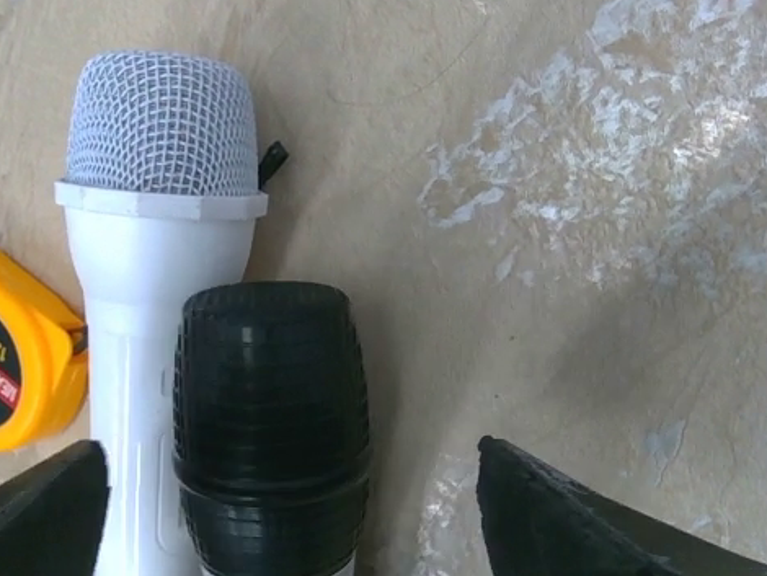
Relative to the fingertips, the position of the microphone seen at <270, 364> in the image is higher.
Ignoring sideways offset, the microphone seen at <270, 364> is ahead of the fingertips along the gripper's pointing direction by 0.7 inches.
